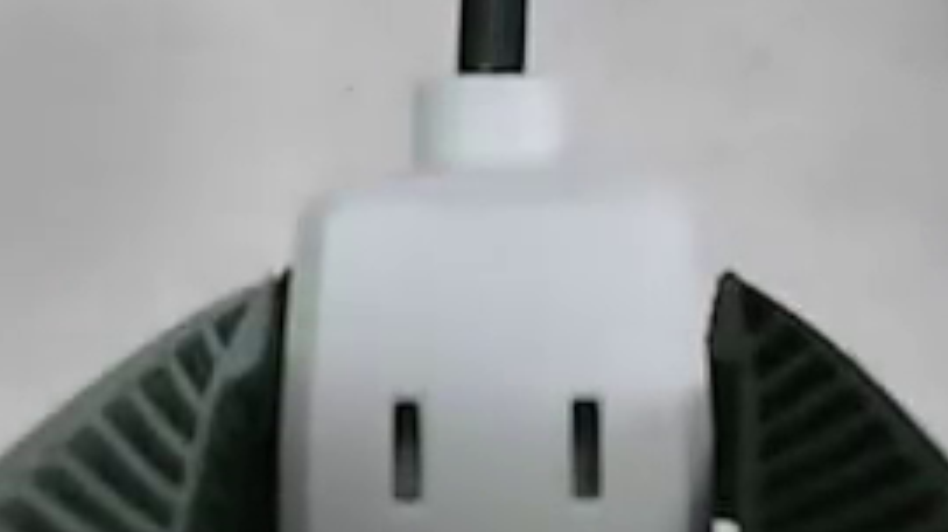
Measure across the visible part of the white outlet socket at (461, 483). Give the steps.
Physical size ≈ 2.9 cm
Edge pixels: (281, 483), (704, 483)
Size in the image = 704 - 281 = 423 px
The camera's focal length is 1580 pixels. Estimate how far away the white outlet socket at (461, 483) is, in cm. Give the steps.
Depth = focal length * physical size / size in the image = 1580 * 2.9 / 423 = 10.8 cm
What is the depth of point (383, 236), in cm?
11.4
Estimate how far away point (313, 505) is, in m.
0.109
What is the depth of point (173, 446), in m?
0.105
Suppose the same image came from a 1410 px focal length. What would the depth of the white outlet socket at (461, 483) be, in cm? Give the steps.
Depth = focal length * physical size / size in the image = 1410 * 2.9 / 423 = 9.7 cm
